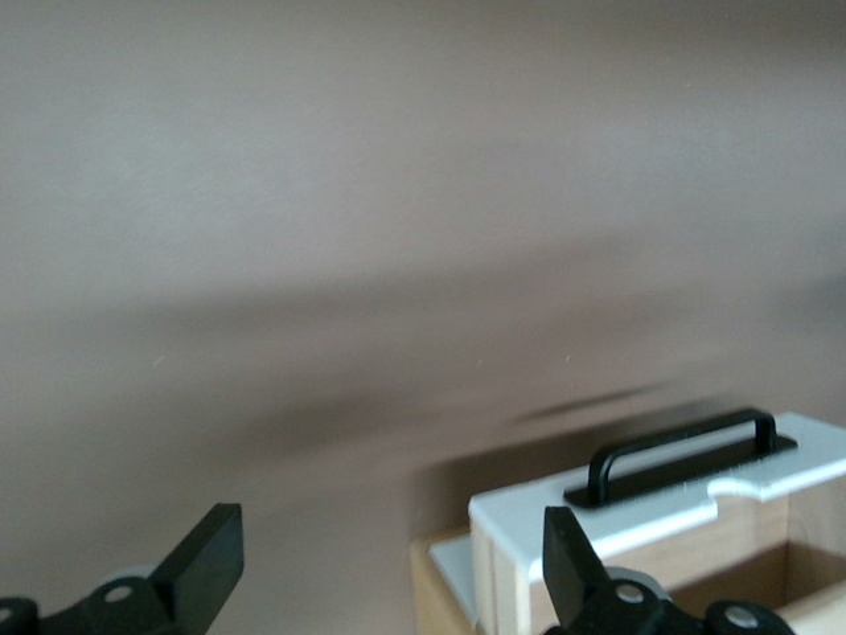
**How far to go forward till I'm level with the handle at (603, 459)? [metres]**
roughly 0.171 metres

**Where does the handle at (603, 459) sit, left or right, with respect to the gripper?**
right

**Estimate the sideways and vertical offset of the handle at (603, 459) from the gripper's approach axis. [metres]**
right by 0.127 metres and down by 0.043 metres

